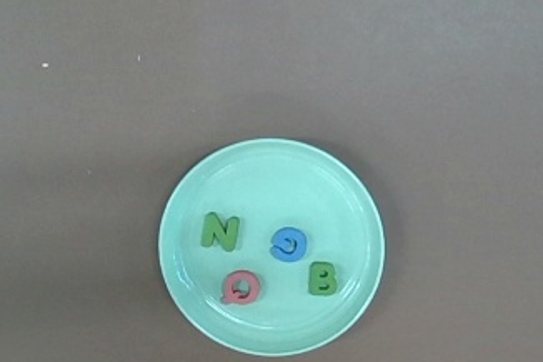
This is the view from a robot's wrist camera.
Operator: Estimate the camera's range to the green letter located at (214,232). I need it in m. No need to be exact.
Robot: 0.58 m.
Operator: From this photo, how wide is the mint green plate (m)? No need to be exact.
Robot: 0.20 m
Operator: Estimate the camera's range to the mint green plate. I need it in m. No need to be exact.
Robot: It's 0.59 m away.
